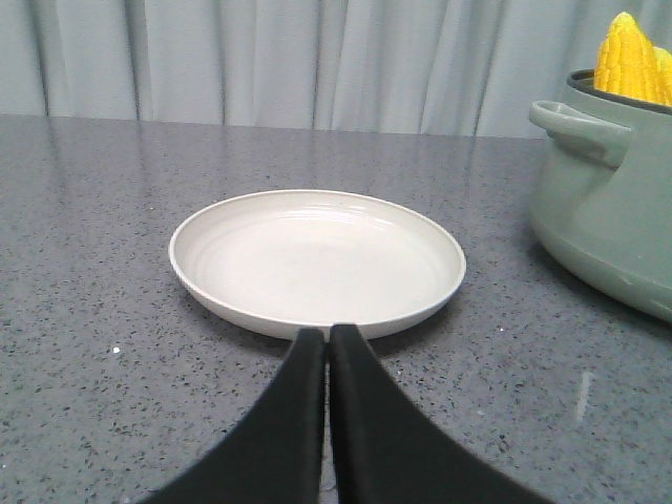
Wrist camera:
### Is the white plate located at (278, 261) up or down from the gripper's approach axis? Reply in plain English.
In the tool frame, pointing straight at the white plate located at (278, 261) requires the gripper to move down.

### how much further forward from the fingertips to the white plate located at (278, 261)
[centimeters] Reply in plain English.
The axial distance from the jaws to the white plate located at (278, 261) is 23.5 cm.

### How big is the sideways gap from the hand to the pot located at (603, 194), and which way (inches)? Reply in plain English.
The lateral move that lines the hand up with the pot located at (603, 194) is 7.0 in right.

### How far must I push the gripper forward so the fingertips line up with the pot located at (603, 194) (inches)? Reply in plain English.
The gripper's remaining advance to be level with the pot located at (603, 194) is 8.1 in.

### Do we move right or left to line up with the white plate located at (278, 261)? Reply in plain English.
Relative to the gripper, the white plate located at (278, 261) is on the left.

